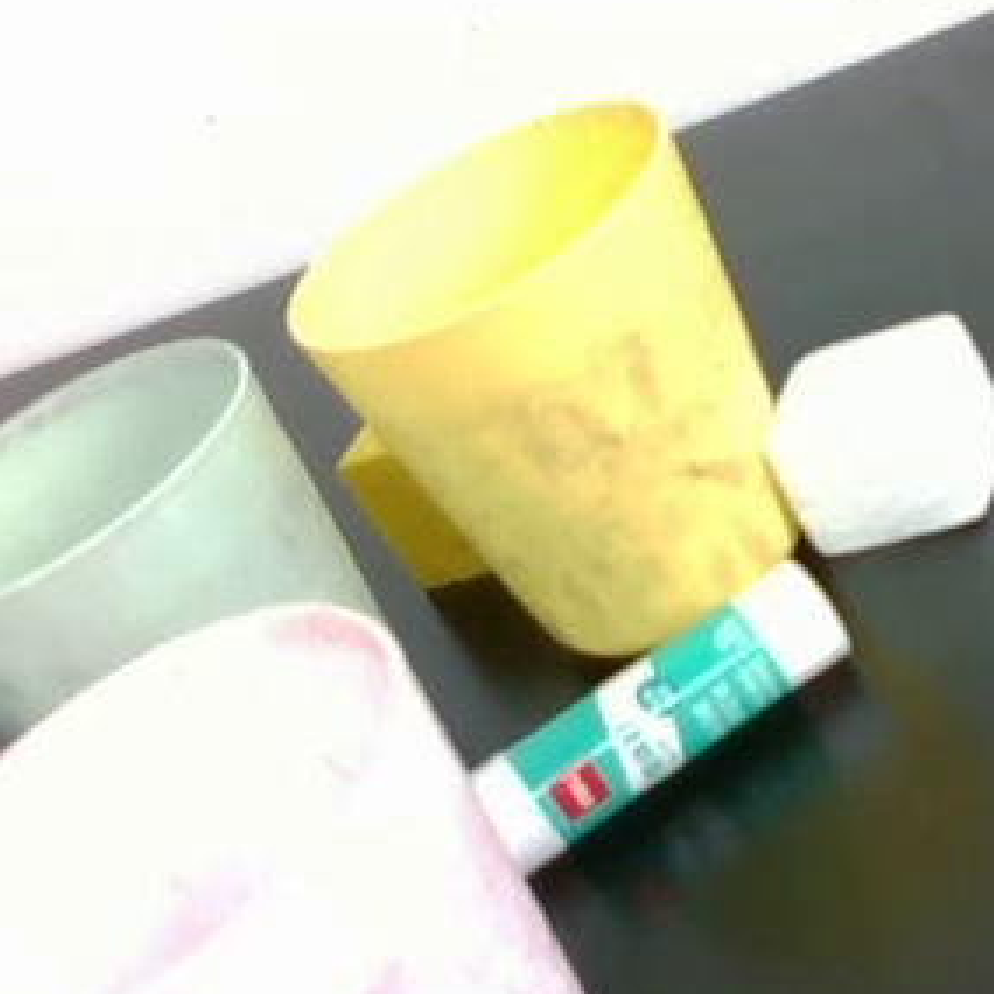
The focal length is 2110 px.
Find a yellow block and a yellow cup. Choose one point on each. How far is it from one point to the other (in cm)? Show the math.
Yellow block: pixel (435, 558), depth ≈ 44.4 cm
Yellow cup: pixel (526, 320), depth ≈ 34.2 cm
Difference across the image ≈ 4.6 cm
Depth difference = 44.4 - 34.2 = 10.2 cm
Straight-line distance = √(difference across the image² + depth difference²) = √(4.6² + 10.2²) = 11.2 cm
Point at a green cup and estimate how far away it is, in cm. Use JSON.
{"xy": [68, 488], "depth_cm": 40.6}
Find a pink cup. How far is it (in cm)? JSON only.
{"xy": [225, 943], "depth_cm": 23.7}
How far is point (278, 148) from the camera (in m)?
0.645
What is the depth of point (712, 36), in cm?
60.2
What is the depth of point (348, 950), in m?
0.247
